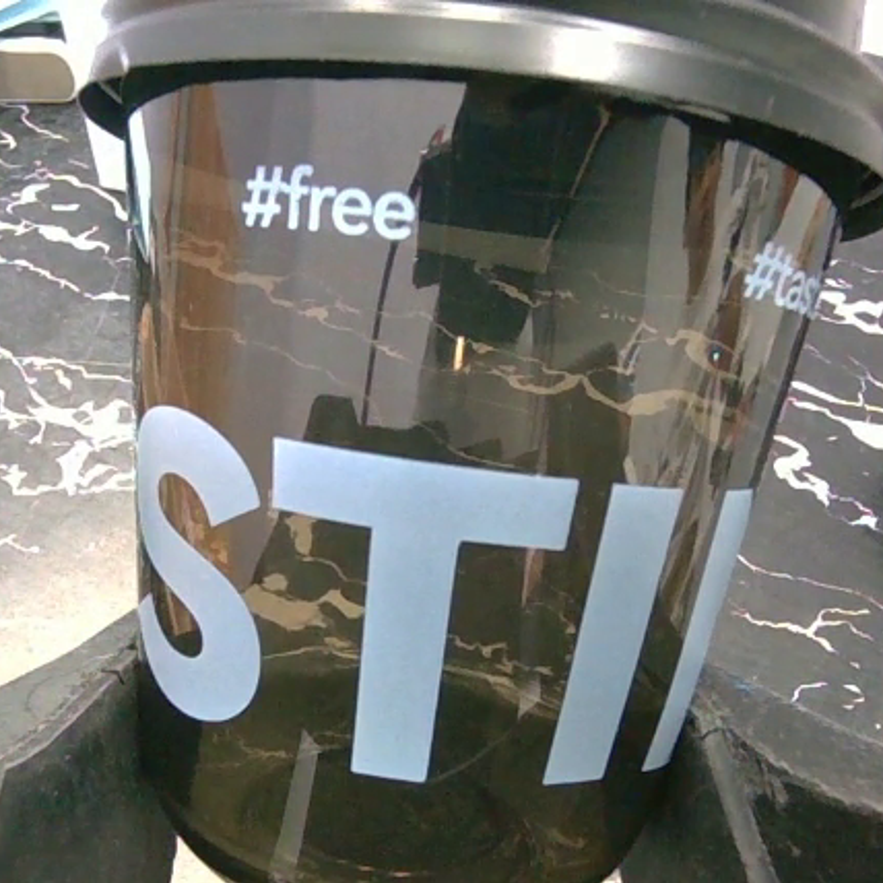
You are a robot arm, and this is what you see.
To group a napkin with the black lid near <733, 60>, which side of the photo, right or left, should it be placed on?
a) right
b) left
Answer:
a
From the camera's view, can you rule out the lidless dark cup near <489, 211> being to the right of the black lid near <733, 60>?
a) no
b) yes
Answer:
b
